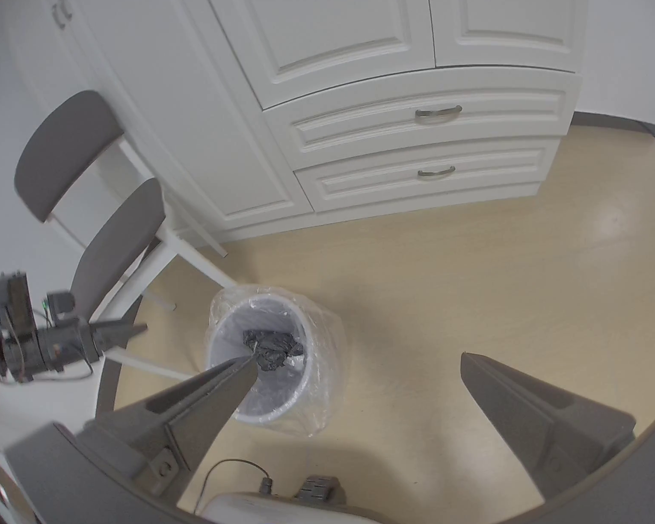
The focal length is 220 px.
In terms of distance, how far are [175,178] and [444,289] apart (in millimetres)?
901

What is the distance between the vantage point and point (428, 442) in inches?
14.82

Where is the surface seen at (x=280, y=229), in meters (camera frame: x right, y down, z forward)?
(-0.183, -0.124, 0.862)

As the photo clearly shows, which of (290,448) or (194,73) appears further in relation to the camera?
(290,448)

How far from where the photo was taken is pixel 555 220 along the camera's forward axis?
1.635 feet

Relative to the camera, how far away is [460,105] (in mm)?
372

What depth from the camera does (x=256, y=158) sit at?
0.57 m

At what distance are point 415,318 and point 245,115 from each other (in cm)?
66.2

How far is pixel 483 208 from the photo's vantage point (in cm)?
62.2

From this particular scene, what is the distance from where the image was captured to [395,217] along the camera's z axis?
72.8cm

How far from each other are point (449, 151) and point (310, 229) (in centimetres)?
54.0

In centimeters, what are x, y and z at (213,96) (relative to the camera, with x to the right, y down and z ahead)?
(-28.1, -38.2, 41.8)

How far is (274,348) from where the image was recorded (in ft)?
1.54

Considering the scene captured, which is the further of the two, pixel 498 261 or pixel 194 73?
pixel 498 261

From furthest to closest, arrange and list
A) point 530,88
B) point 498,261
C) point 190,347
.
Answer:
point 190,347
point 498,261
point 530,88

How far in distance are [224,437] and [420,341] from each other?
2.011 ft

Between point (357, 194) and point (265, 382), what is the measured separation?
22.29 inches

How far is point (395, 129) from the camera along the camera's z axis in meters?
0.46

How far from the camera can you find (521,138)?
1.313ft

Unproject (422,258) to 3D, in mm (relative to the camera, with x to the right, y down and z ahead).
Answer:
(279, -9, 615)

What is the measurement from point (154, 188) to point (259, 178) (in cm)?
29.6

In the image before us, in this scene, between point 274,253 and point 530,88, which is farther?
point 274,253

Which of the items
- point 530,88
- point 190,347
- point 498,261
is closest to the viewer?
point 530,88
